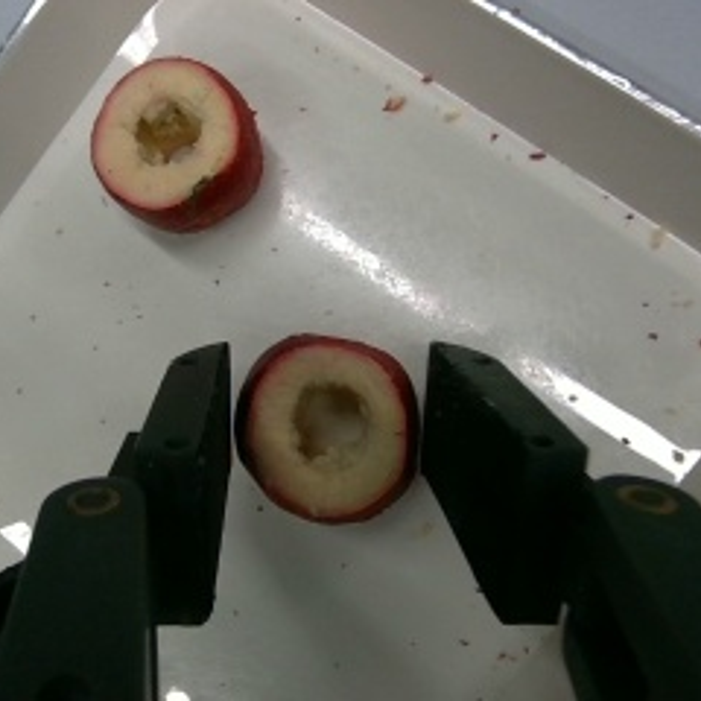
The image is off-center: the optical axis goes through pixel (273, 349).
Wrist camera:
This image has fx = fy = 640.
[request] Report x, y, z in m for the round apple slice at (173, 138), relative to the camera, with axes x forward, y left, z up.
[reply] (0.115, 0.018, 0.038)
